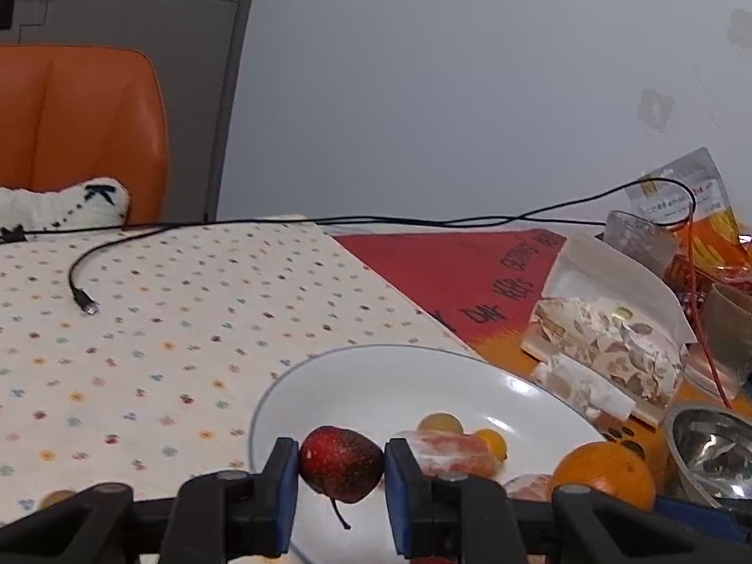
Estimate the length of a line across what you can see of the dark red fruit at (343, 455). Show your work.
Actual span ≈ 1.9 cm
Edge pixels: (324, 495), (356, 431)
Span in the image = √((356 - 324)² + (495 - 431)²) = 72 px
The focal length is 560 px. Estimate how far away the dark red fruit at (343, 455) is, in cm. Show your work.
Distance from the camera = focal length · actual span / span in the image = 560 · 1.9 / 72 = 14.8 cm
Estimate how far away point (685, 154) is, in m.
0.642
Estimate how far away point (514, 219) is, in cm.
95.5
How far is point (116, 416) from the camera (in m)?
0.295
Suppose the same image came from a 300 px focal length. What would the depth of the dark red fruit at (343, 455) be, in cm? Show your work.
Distance from the camera = focal length · actual span / span in the image = 300 · 1.9 / 72 = 7.9 cm
